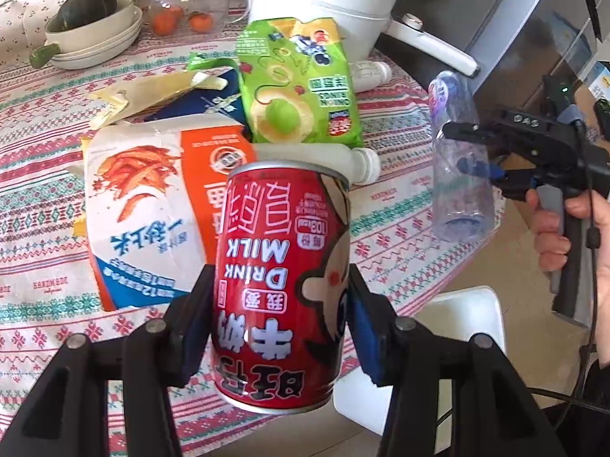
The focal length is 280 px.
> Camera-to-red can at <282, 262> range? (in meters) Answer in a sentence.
Seen from the camera, the red can at <282, 262> lies at a depth of 0.083 meters.
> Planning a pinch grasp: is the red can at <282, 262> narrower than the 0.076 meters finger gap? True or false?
true
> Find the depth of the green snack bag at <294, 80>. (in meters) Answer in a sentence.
The distance from the camera to the green snack bag at <294, 80> is 0.281 meters.
